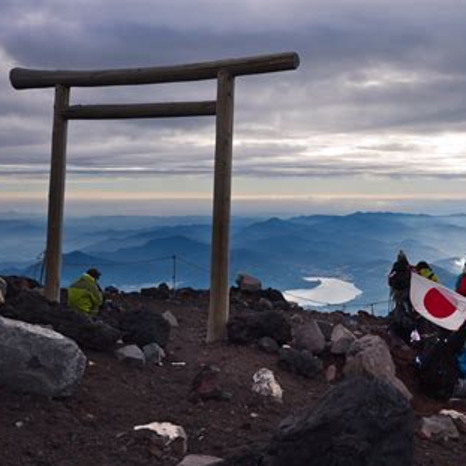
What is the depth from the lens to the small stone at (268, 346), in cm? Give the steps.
Opposite edges: (257, 340), (279, 349)
Actual size across the line of sight ≈ 38.8 cm
Size in pixels = √((279 − 257)² + (349 − 340)²) = 24 px
Focal length ≈ 620 px
Distance from the camera = focal length × actual size ÷ size in pixels = 620 × 38.8 ÷ 24 = 1002.3 cm
